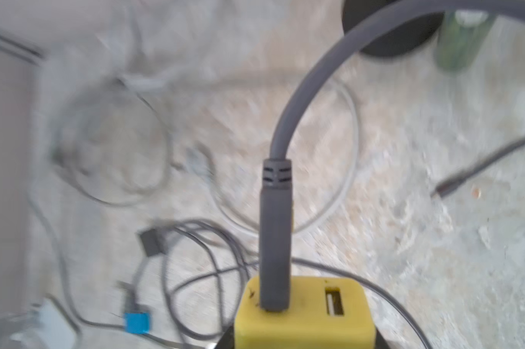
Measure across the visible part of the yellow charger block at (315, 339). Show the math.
Actual span ≈ 4.0 cm
Opposite edges: (234, 339), (374, 339)
Span in pixels = 374 − 234 = 140 px
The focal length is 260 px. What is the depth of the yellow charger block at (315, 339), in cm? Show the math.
Distance = focal length × actual span ÷ span in pixels = 260 × 4.0 ÷ 140 = 7.4 cm
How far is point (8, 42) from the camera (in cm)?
51.0
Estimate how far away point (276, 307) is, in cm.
7.8
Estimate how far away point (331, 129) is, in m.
0.326
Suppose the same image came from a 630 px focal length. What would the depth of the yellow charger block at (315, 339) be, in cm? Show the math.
Distance = focal length × actual span ÷ span in pixels = 630 × 4.0 ÷ 140 = 18.0 cm
